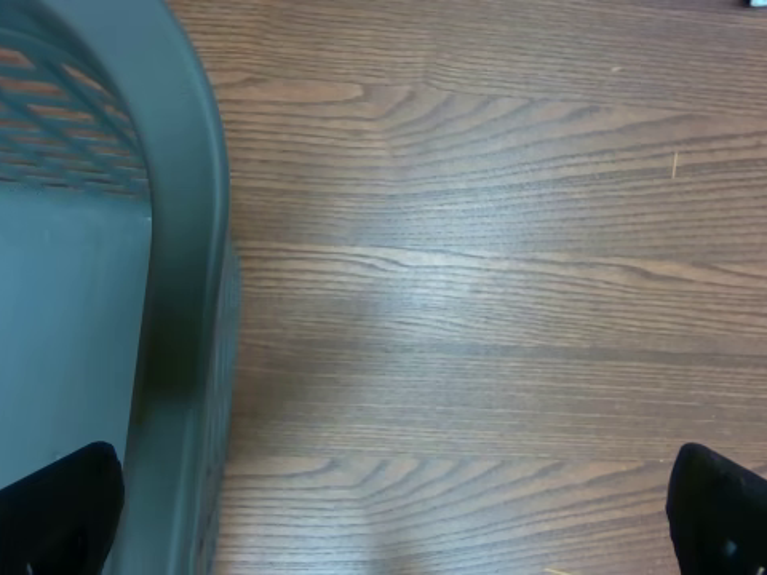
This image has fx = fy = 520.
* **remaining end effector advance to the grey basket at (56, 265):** 25.9 centimetres
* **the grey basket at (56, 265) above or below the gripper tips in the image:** above
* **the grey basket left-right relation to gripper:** left
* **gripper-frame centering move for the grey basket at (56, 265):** 23.0 centimetres to the left / 7.2 centimetres down
